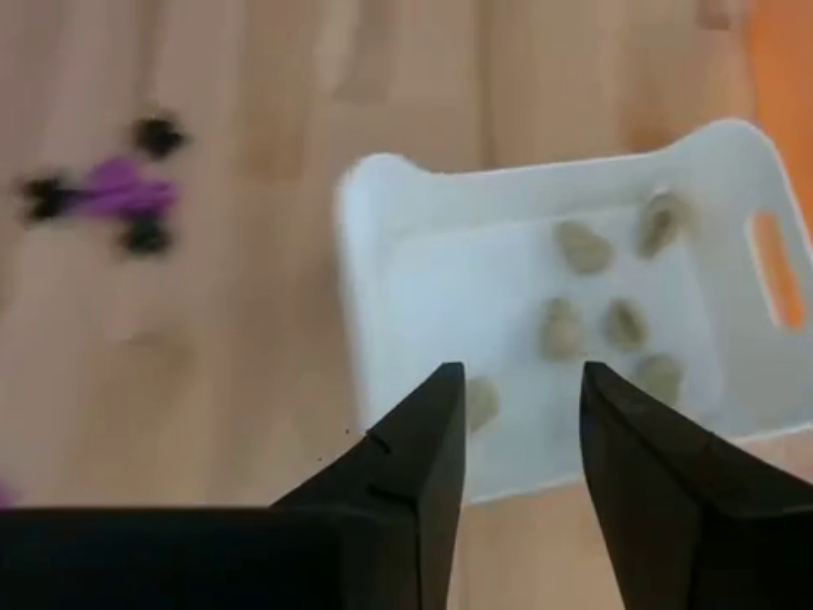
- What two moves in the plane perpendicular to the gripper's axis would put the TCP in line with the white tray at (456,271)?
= Left 2.4 centimetres and down 3.2 centimetres
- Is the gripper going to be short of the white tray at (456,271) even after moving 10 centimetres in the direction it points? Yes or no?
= Yes
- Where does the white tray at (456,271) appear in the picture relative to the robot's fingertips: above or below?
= Above
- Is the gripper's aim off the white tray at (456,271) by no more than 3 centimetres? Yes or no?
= No
